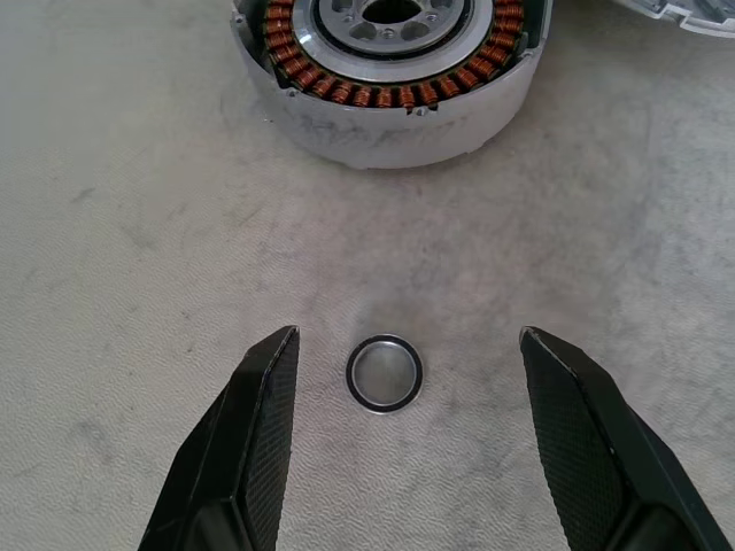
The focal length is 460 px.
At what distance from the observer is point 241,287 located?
128 mm

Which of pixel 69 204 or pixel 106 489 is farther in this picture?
pixel 69 204

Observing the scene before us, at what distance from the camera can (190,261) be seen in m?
0.132

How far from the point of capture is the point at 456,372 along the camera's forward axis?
11.4 cm

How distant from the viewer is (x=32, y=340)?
4.97 inches

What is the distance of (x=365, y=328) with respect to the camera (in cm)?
12.0

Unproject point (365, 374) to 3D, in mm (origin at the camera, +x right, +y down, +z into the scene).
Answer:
(1, 25, 114)

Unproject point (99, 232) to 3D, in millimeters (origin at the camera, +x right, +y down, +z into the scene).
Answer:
(-81, -13, 138)

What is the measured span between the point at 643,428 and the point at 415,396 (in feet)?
0.172

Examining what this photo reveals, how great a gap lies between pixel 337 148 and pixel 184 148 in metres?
0.054

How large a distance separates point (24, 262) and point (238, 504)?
4.64 inches

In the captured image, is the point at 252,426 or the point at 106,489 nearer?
the point at 252,426

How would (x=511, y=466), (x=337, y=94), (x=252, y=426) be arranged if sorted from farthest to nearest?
1. (x=337, y=94)
2. (x=511, y=466)
3. (x=252, y=426)

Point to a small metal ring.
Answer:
(384, 372)

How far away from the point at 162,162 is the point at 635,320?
14.7 centimetres

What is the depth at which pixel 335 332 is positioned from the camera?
0.120 m

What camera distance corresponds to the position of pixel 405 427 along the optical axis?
4.32 inches

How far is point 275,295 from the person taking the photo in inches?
4.96
